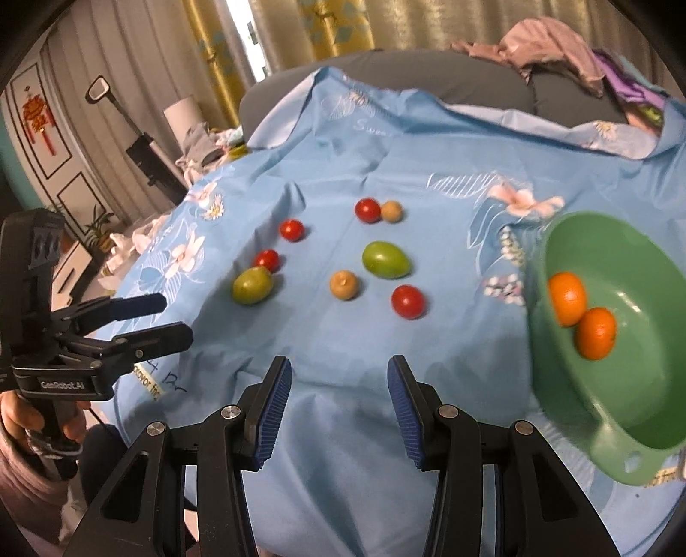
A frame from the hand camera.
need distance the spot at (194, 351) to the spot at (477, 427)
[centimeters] 21.9
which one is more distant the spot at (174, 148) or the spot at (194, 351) spot at (174, 148)
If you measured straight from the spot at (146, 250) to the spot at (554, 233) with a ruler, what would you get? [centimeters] 61.9
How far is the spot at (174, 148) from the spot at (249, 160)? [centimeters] 108.3
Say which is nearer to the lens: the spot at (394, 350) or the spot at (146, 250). spot at (394, 350)
